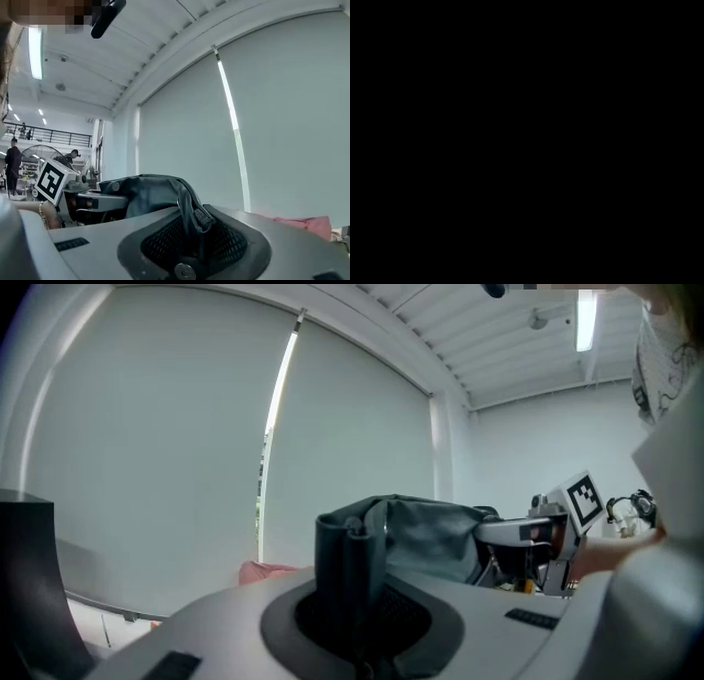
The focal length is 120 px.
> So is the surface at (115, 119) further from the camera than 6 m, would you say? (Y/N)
N.
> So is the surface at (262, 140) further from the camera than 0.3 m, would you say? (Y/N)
Y.
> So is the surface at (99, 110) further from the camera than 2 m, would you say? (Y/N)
Y.
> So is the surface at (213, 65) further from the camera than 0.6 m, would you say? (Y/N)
Y.
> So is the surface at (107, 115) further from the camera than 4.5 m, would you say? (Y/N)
N.
